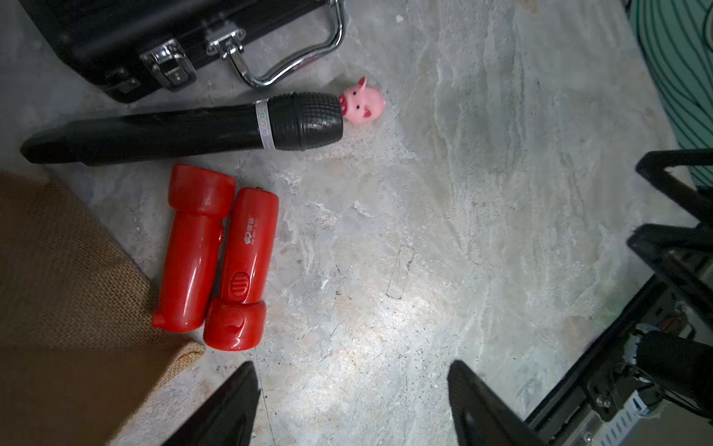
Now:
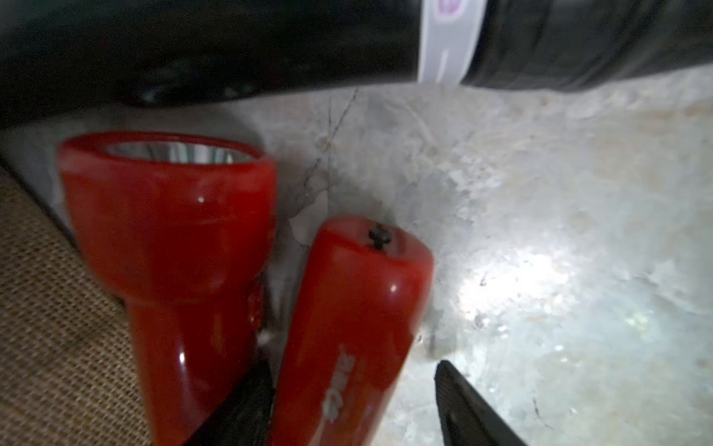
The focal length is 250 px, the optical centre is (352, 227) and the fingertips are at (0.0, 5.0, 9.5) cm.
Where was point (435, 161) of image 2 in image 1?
[279, 174]
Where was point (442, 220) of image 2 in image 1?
[285, 194]
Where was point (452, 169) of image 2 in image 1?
[285, 176]
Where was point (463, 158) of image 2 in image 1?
[287, 173]
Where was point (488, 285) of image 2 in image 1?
[306, 217]
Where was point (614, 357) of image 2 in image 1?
[355, 238]
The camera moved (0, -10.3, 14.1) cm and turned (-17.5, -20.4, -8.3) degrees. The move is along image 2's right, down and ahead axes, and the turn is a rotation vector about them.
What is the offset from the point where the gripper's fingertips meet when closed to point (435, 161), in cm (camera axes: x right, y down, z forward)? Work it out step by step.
Same point in image 1: (279, 174)
Lens distortion: small, but non-square pixels can throw off triangulation
Estimated depth ≈ 8.0 cm
Right of the camera = (x - centre x) × depth / focal length = (435 - 352) × 8.0 / 250 = 2.7 cm
Down from the camera = (y - centre y) × depth / focal length = (161 - 227) × 8.0 / 250 = -2.1 cm
Offset = (right, down, depth) - fingertips = (2.7, -2.1, 8.0) - (0.0, 5.0, 9.5) = (2.7, -7.1, -1.5) cm
Between the fingers? no
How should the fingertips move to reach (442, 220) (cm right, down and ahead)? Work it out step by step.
Same point in image 1: (285, 194)
Lens distortion: small
With the camera's turn undone = (285, 194) rotated by (17.5, 20.4, 8.3) degrees = (386, 108)
Disparity in y = 108 - 220 = -112 px
Pixels from centre = 108 - 227 = -119 px
Depth = (focal length × move down - pixels from centre × move ahead) / disparity = (250 × (-10.3) - (-119) × 14.1) / (-112) = (-2575 - (-1677.9)) / (-112) = -897.1 / (-112) = 8.0 cm
Right of the camera = (x - centre x) × depth / focal length = (442 - 352) × 8.0 / 250 = 2.9 cm
Down from the camera = (y - centre y) × depth / focal length = (220 - 227) × 8.0 / 250 = -0.2 cm
Offset = (right, down, depth) - fingertips = (2.9, -0.2, 8.0) - (0.0, 5.0, 9.5) = (2.9, -5.2, -1.5) cm
Between the fingers? no
